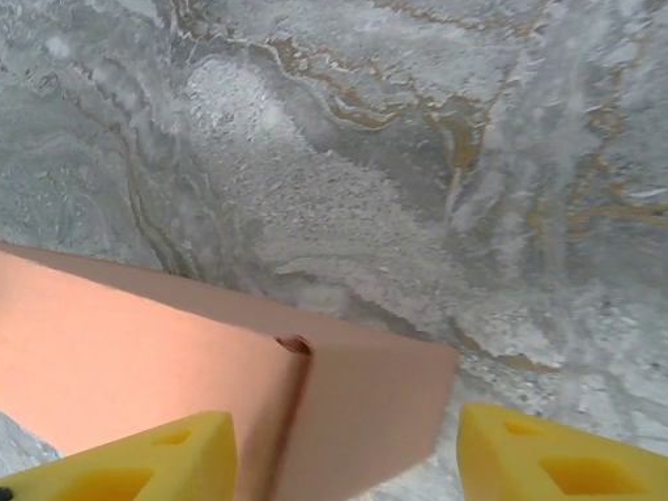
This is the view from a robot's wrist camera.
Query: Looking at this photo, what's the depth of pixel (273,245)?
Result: The distance from the camera to pixel (273,245) is 23.0cm.
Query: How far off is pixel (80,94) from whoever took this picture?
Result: The camera is separated from pixel (80,94) by 32.1cm.
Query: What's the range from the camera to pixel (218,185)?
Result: Pixel (218,185) is at a depth of 25.2cm.
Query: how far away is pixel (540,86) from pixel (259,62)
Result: The distance separating pixel (259,62) and pixel (540,86) is roughly 13.6cm.
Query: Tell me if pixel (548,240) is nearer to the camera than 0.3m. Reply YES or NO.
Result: YES
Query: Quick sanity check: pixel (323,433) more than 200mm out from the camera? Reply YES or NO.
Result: NO
